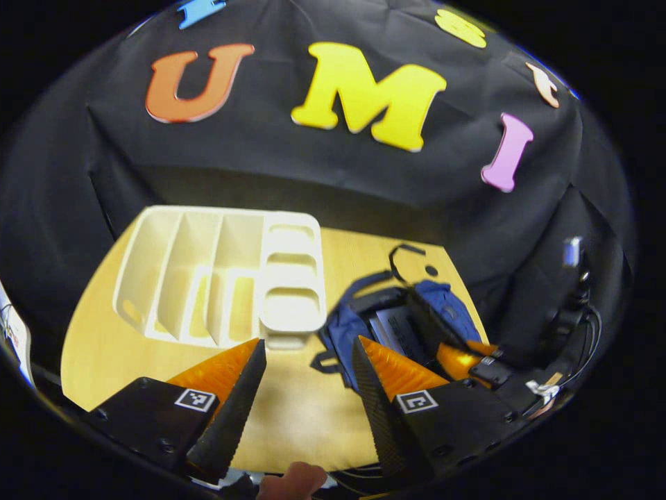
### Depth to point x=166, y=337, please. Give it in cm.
30.5 centimeters

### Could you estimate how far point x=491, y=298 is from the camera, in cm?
69.8 centimeters

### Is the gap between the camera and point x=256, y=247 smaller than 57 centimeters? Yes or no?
Yes

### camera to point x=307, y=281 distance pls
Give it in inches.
13.3 inches

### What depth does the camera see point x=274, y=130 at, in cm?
45.2 centimeters

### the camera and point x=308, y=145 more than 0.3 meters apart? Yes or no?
Yes

